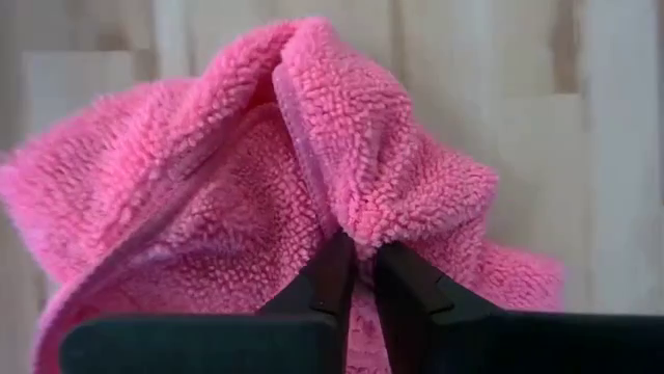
which one is more distant point <640, 115> or the crumpled pink towel at <240, 197>
Point <640, 115>
What's the camera depth reading for point <623, 108>? In inches, please.
Around 6.1 inches
Please report how much more distance separates the camera from point <617, 289> than from point <325, 29>. In inches, please.
Around 2.1 inches
Please determine whether point <111, 274> is closer to the camera than point <620, 42>. Return a boolean.
True
